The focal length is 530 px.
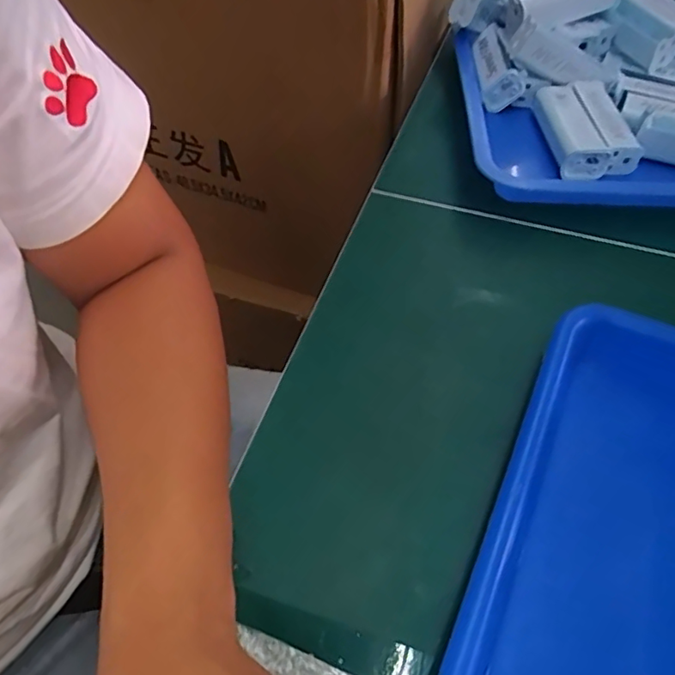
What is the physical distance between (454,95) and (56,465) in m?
0.432

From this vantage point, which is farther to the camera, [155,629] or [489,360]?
[489,360]

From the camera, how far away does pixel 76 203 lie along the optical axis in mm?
259

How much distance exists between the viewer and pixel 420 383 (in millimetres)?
344

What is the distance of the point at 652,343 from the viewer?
317mm

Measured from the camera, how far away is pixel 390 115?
51.1 cm

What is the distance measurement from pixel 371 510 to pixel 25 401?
19.7 cm

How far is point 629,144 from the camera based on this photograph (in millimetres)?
435

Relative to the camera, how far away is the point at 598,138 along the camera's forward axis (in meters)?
0.438

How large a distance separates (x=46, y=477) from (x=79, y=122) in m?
0.203

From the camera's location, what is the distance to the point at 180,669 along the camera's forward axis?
0.183m

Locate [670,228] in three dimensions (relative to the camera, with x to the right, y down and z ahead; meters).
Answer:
(0.256, -0.084, 0.410)

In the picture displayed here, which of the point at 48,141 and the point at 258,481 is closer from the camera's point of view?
the point at 48,141

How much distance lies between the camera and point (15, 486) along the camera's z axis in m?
0.298

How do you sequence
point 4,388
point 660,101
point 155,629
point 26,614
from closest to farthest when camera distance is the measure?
point 155,629 < point 4,388 < point 26,614 < point 660,101

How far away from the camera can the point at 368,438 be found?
0.330 m

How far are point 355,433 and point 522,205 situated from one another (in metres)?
0.227

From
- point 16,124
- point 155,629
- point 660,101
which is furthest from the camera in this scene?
point 660,101

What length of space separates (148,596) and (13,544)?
13.8 cm

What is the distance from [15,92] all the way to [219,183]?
17.73 inches

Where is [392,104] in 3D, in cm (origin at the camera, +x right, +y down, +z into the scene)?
(5.3, -22.1, 50.5)

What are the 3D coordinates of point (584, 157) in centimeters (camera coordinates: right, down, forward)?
(19.6, -14.3, 42.3)

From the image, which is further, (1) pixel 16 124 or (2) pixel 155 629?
(1) pixel 16 124
